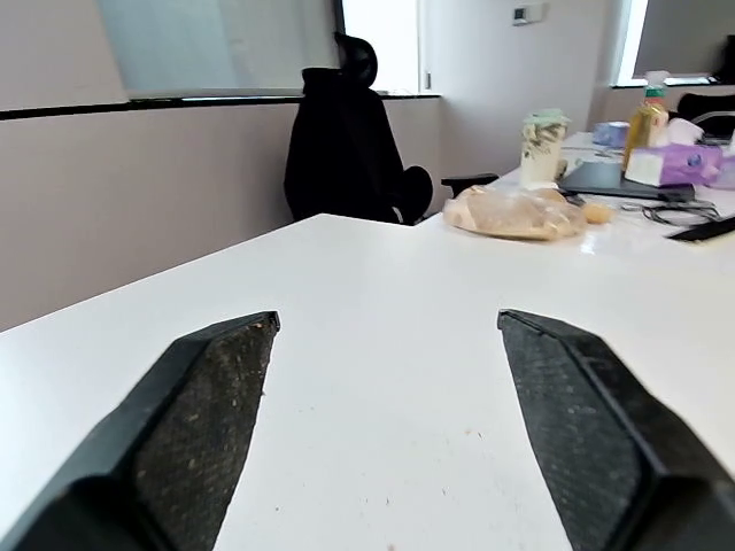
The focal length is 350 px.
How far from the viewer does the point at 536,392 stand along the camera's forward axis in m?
0.079

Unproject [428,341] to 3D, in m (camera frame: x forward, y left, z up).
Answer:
(0.299, -0.042, -0.037)

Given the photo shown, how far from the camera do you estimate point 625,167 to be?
31.03 inches

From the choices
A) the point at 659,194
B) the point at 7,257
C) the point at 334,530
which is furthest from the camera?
the point at 7,257

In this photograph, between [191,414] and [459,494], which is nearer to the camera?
[191,414]

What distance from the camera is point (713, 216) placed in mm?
546

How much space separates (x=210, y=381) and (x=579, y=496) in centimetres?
7.1

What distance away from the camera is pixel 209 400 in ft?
0.218

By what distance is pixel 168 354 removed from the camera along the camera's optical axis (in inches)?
2.65

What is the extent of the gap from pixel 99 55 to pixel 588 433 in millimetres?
1275

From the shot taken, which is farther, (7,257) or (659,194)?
(7,257)

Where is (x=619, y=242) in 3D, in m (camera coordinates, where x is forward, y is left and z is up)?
(0.478, -0.327, 0.076)

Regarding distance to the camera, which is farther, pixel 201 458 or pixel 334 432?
pixel 334 432

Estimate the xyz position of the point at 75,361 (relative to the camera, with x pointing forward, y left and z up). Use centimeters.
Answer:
(29.7, 26.0, -5.4)

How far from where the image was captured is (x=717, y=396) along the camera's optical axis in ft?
0.759

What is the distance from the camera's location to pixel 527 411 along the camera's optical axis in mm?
84

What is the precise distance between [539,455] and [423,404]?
16.3cm

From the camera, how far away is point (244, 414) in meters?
0.080

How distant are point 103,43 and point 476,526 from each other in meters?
1.280

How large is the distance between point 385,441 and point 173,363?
0.563 feet

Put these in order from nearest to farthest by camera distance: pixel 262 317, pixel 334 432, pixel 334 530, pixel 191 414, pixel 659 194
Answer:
pixel 191 414
pixel 262 317
pixel 334 530
pixel 334 432
pixel 659 194

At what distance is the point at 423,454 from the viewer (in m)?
0.204

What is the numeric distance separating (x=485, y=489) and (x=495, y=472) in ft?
0.042
